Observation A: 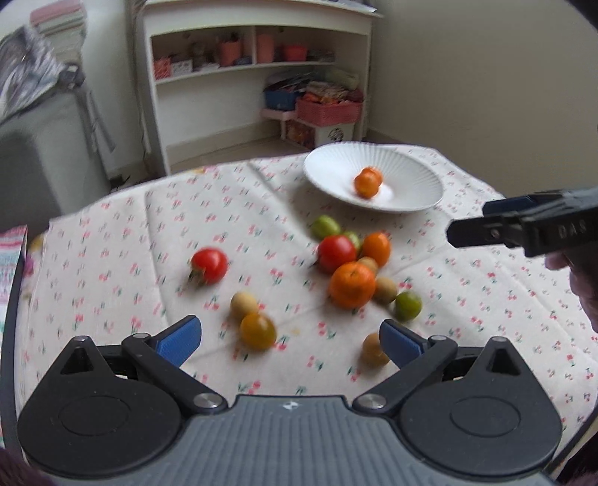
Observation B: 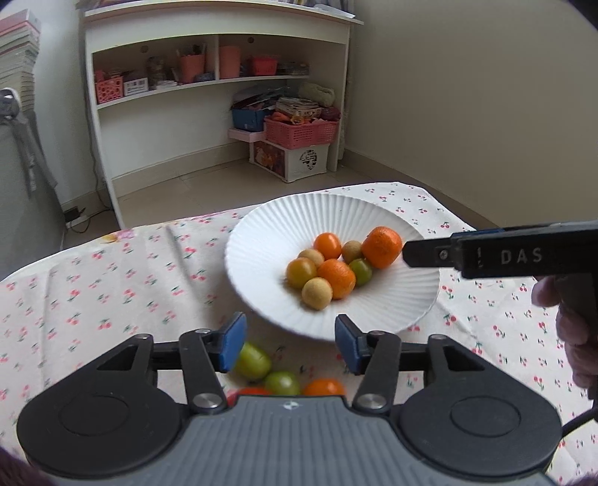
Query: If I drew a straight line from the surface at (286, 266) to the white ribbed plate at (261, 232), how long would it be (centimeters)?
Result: Straight line: 4.7 cm.
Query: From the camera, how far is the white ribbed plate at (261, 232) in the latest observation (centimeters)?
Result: 29.6 cm from the camera.
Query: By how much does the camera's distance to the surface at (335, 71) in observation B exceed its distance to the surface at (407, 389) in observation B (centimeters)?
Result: 81.6 cm behind.
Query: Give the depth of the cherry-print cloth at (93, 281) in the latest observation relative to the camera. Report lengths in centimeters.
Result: I'd say 26.2 cm.
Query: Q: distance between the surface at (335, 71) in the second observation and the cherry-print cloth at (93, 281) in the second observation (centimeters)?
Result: Around 120.2 cm, point to point.
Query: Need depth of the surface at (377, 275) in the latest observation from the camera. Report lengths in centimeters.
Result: Depth: 28.0 cm.
